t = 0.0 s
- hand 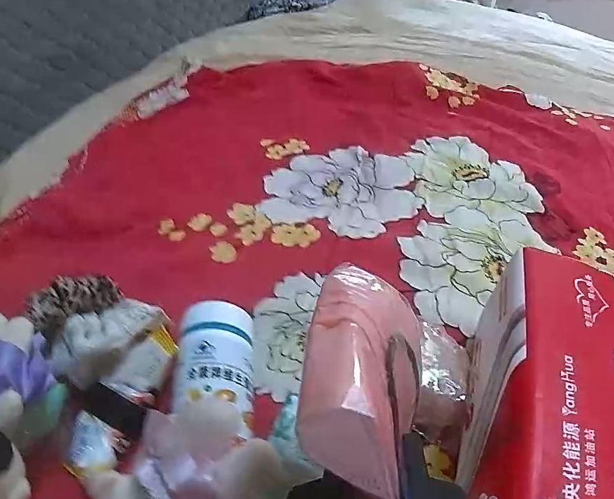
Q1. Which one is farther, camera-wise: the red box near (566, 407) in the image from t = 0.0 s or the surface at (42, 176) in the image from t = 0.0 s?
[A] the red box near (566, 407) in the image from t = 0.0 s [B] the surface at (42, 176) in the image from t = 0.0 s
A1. B

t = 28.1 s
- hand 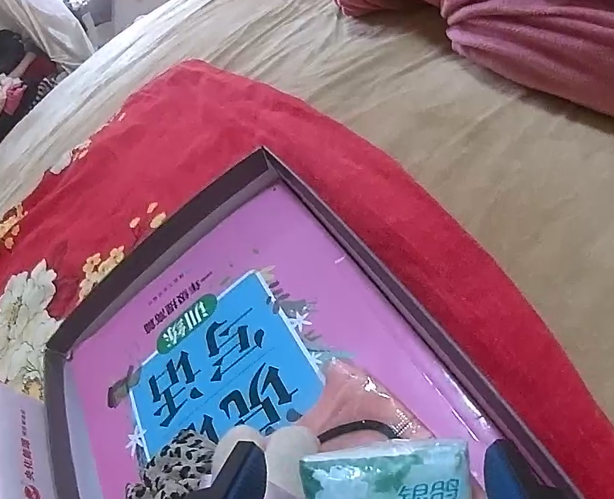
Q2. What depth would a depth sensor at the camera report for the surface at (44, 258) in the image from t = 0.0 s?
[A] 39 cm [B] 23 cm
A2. A

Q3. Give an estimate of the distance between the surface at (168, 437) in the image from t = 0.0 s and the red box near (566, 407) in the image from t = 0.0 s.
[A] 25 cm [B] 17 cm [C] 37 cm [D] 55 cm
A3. B

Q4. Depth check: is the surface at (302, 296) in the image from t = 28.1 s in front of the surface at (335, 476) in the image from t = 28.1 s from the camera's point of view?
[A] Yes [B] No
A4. B

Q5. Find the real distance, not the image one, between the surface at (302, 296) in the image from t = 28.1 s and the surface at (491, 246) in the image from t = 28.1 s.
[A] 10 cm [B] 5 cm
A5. A

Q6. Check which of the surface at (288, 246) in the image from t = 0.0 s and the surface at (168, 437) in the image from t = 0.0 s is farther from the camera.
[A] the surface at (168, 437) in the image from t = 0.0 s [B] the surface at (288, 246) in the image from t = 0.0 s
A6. B

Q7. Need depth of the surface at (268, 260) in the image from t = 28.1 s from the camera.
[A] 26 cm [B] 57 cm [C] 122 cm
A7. A

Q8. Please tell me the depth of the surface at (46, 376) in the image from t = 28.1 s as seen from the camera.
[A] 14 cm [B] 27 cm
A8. B

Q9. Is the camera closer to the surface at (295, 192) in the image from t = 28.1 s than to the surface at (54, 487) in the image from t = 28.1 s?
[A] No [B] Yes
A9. A

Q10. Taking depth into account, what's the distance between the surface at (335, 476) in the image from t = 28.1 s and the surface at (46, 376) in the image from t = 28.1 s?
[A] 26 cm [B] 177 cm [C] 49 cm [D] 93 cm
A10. A

